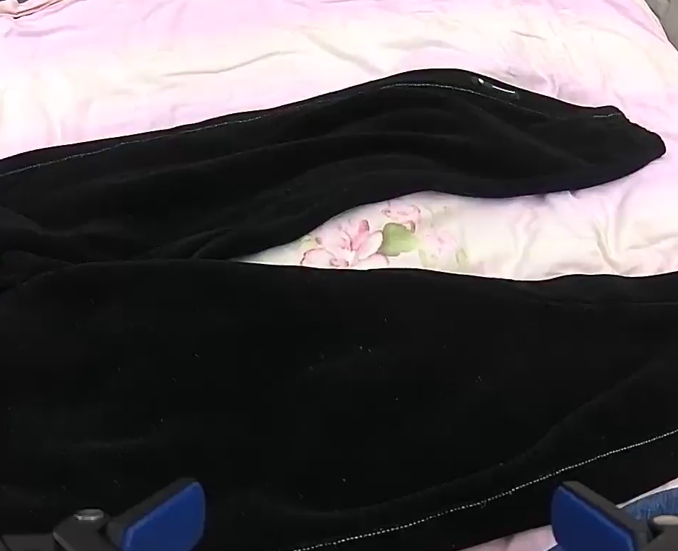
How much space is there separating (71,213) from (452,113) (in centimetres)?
40.1

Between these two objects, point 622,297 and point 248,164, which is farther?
point 248,164

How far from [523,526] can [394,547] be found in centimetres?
8.7

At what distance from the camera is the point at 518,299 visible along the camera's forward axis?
407 mm

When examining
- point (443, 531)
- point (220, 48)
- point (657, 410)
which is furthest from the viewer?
point (220, 48)

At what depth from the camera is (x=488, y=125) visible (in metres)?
0.540

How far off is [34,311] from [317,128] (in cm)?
33.0

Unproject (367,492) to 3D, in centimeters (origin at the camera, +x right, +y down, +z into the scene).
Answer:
(1.7, 13.3, 30.9)

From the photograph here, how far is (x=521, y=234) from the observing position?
494 millimetres

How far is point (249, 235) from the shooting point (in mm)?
429

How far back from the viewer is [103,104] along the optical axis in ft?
2.097

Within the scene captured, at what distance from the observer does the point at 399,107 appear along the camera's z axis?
554mm

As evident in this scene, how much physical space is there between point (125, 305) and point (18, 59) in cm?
66.9

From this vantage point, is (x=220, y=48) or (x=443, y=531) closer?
(x=443, y=531)

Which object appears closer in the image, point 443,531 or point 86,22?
point 443,531

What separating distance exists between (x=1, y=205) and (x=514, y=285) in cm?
51.5

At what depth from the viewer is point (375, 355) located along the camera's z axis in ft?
1.192

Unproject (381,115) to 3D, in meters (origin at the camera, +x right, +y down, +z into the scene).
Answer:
(0.042, -0.172, 0.550)

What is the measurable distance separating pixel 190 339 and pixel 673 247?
0.474 m

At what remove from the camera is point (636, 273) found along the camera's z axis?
467 millimetres

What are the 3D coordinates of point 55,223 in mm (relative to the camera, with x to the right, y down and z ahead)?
(-279, -59, 475)

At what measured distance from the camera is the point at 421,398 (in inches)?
13.67

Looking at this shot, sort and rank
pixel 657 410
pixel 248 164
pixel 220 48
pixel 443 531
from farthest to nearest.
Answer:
pixel 220 48 → pixel 248 164 → pixel 657 410 → pixel 443 531
